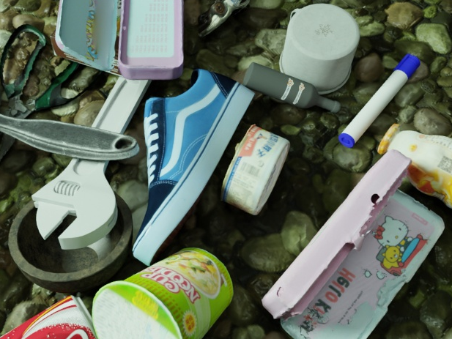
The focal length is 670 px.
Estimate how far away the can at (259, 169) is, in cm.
69.1
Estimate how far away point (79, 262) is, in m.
0.643
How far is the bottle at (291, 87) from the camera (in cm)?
75.8
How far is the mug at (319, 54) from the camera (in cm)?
78.0
